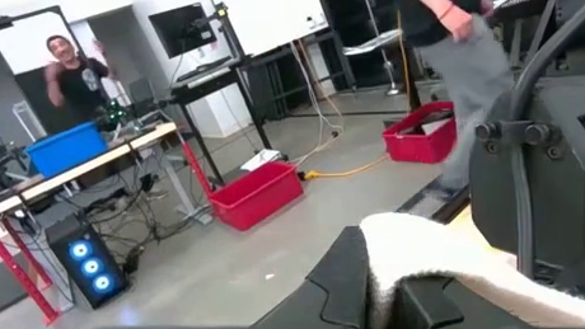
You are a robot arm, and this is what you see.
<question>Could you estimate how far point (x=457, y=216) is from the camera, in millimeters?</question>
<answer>659 mm.</answer>
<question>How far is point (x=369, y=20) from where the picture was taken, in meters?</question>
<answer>4.550 m.</answer>
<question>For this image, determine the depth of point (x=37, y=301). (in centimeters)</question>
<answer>281.3 cm.</answer>
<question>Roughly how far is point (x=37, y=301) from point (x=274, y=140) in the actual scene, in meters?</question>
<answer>2.702 m.</answer>
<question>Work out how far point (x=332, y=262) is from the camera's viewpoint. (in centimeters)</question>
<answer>7.8 cm.</answer>
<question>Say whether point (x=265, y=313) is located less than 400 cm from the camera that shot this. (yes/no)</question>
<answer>Yes.</answer>
